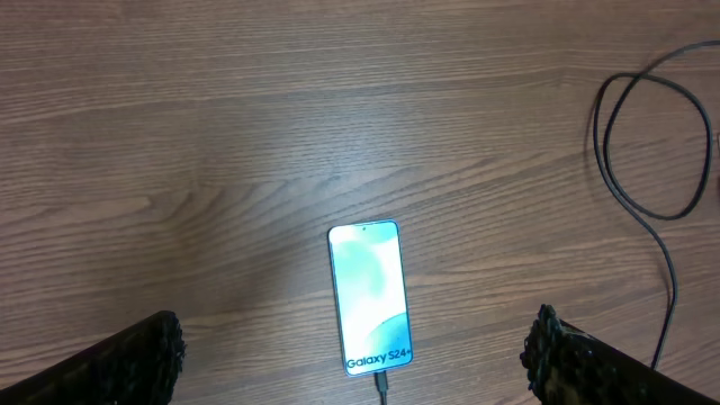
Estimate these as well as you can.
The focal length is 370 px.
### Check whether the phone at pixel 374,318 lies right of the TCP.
Yes

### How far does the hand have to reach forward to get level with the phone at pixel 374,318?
0.225 m

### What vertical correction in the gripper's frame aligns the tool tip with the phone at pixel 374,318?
Down: 0.210 m

